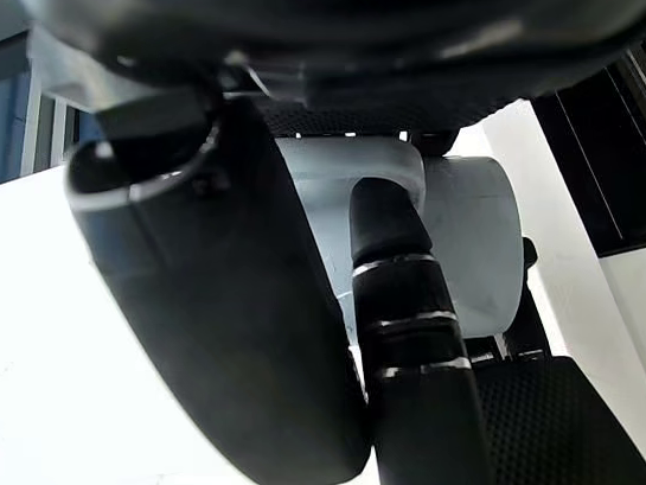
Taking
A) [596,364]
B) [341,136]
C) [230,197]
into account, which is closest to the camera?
[230,197]

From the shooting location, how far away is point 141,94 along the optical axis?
4.8 centimetres

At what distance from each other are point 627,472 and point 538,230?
18.7 cm

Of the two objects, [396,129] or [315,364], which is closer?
[315,364]

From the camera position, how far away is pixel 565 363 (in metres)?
0.08

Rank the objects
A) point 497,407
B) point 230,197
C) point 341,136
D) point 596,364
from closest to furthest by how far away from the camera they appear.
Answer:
point 230,197
point 497,407
point 341,136
point 596,364

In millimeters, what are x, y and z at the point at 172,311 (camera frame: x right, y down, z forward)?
(-21, 10, 53)

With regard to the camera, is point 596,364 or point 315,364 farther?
point 596,364

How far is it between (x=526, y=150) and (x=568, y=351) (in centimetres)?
13.4

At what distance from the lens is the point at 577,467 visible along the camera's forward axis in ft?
0.21

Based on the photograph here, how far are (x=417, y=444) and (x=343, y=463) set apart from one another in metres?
0.02

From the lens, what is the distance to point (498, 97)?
0.06 meters

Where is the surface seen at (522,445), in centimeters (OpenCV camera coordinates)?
(3.9, 3.9, 6.8)

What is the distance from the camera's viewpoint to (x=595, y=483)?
0.202ft

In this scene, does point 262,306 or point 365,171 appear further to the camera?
point 365,171

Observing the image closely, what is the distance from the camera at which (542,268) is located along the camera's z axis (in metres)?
0.22

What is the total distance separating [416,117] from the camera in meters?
0.07

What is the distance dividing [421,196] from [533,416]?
0.06 meters

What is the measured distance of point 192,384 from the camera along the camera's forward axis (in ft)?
0.19

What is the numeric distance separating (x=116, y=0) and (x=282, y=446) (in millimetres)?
69

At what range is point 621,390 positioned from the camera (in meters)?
0.19

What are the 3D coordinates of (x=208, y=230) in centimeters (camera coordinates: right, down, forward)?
(-1.5, -0.2, 4.9)

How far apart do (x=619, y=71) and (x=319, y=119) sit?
354 millimetres
